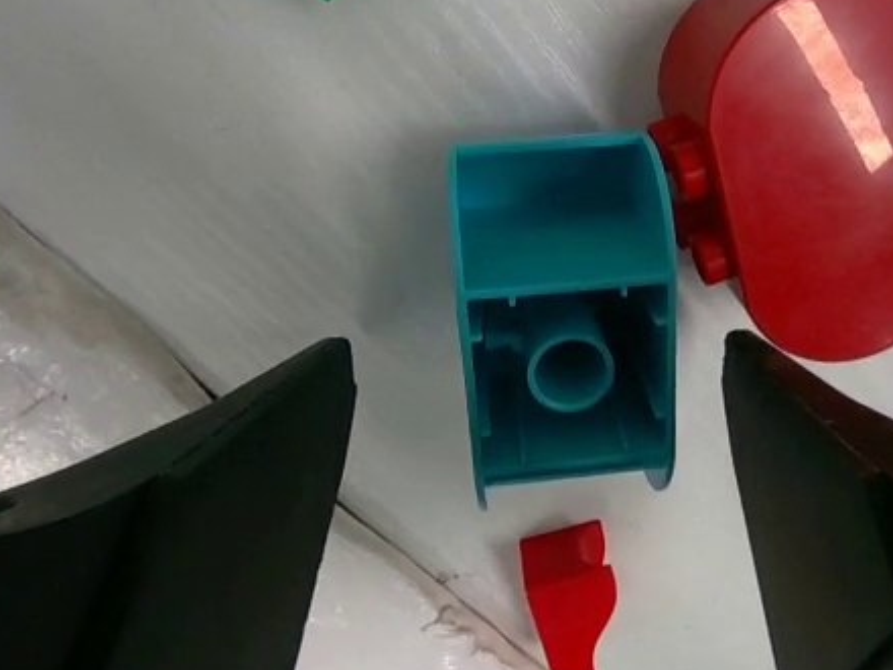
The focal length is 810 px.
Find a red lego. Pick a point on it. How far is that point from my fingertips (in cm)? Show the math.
Where the fingertips would meet: at (538, 351), depth ≈ 14.9 cm
Red lego: at (569, 581), depth ≈ 16.9 cm
Ahead = object depth - fingertip depth = 16.9 - 14.9 = 2.0 cm
Right of the fingertips ≈ 0.6 cm
Down from the fingertips ≈ 5.2 cm
Straight-line distance = √(ahead² + right² + down²) = √(2.0² + 0.6² + 5.2²) = 5.6 cm
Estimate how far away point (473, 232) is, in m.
0.124
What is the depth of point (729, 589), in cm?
19.4
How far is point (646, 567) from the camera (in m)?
0.188
